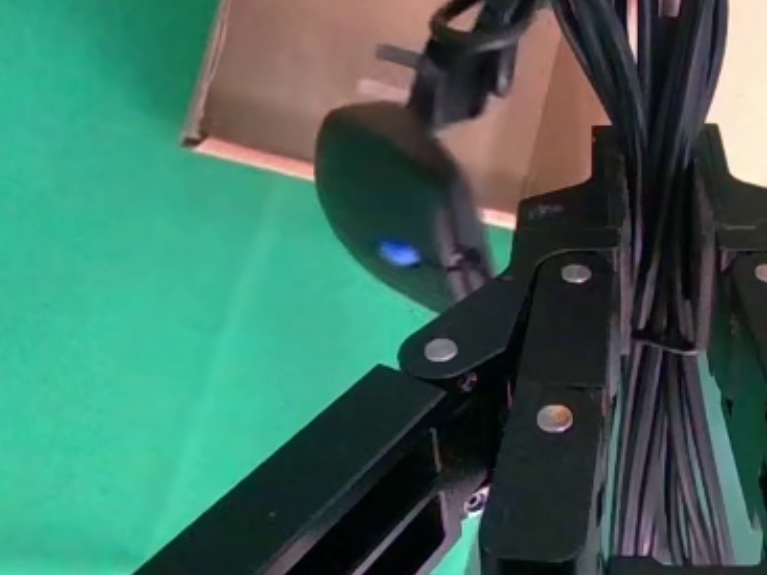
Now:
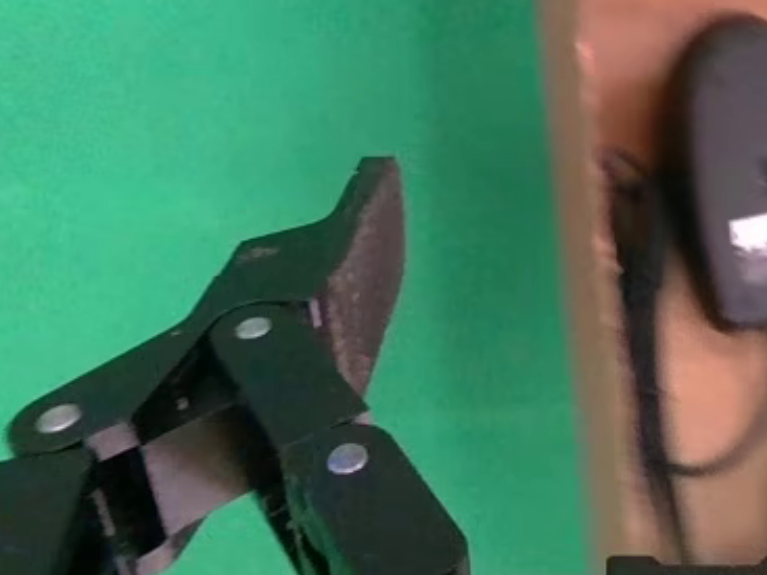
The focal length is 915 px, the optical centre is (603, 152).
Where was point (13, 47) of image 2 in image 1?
out of view
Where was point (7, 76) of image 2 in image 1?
out of view
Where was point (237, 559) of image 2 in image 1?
out of view
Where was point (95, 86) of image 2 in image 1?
out of view
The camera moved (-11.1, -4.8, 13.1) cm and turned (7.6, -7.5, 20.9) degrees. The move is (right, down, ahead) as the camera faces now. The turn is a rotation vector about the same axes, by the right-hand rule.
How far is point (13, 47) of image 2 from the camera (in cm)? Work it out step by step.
Same point in image 1: out of view, so can't triangulate
Depth ≈ 25.8 cm
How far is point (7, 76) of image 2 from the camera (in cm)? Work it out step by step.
Same point in image 1: out of view, so can't triangulate
Depth ≈ 25.6 cm
